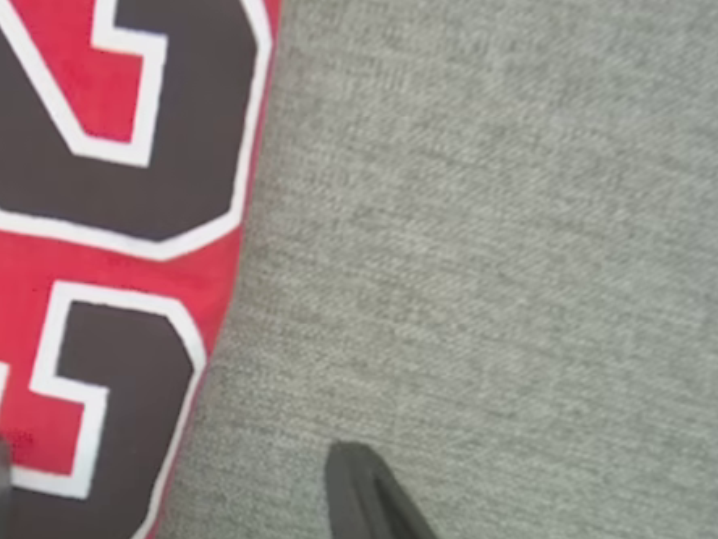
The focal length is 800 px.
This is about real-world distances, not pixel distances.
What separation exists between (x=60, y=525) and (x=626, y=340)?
3.62 inches

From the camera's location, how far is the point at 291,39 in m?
0.134

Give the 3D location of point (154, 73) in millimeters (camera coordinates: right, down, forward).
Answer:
(-27, -26, 106)

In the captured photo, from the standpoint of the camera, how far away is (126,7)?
0.104m

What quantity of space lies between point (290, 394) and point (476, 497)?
0.034m

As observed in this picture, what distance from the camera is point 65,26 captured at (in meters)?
0.103

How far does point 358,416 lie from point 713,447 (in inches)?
2.16

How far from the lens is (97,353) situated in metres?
0.104

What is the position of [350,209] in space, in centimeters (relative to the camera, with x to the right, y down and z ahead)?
(-0.2, -0.9, 13.4)

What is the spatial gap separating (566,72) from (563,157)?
13 millimetres

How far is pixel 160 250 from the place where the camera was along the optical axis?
0.108 meters

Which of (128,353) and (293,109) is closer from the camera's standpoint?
(128,353)

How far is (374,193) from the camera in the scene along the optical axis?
0.442ft

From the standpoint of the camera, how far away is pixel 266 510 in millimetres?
130

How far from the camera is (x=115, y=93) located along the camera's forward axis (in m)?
0.105

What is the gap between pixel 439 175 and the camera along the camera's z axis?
0.136m

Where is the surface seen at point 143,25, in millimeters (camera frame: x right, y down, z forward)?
(-28, -32, 105)

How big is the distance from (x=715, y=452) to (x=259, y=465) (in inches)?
2.79
